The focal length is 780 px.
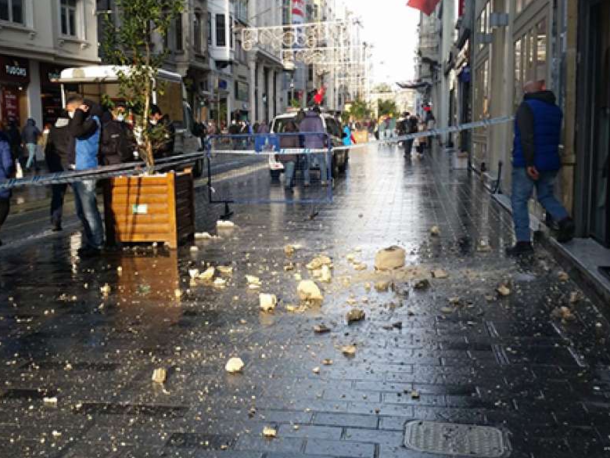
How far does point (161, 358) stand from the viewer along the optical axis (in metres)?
5.13

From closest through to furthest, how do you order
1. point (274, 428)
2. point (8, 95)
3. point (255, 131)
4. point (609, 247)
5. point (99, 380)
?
point (274, 428)
point (99, 380)
point (609, 247)
point (8, 95)
point (255, 131)

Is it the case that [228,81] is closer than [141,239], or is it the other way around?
[141,239]

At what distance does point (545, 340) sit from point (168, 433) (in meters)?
2.85

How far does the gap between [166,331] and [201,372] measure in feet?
3.36

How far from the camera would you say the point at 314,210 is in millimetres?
13218

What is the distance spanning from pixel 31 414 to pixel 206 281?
3.50 metres

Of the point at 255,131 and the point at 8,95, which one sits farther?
the point at 255,131

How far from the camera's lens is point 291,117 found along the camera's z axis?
66.0 ft

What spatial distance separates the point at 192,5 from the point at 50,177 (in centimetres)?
3768

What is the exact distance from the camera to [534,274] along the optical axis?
25.4ft

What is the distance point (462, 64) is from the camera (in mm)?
27404

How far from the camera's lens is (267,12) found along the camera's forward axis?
6692 cm

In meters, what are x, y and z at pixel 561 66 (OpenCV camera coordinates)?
(2.83, -1.79, 8.89)

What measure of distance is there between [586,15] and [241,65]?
2038 inches

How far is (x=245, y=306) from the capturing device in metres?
6.54

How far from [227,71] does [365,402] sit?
50911 mm

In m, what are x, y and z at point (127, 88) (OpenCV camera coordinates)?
(-2.36, -1.88, 10.24)

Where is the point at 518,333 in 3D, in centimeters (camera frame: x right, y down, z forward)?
(151, 75, 568)

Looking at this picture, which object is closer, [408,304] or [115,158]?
[408,304]

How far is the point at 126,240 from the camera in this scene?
31.3 feet

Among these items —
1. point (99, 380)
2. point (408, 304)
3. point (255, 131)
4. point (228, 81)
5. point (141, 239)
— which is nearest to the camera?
point (99, 380)

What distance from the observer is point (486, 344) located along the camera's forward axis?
17.8ft
